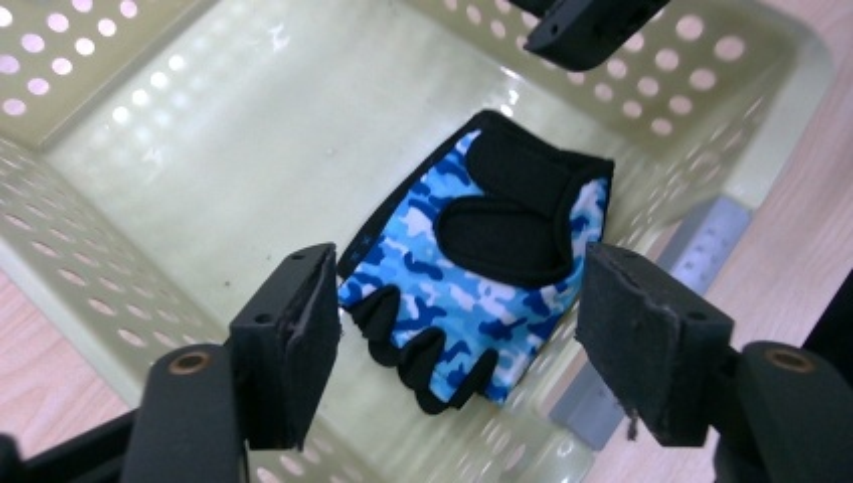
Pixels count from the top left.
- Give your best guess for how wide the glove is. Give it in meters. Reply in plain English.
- It's about 0.088 m across.
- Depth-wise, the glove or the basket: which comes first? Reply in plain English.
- Looks like the glove.
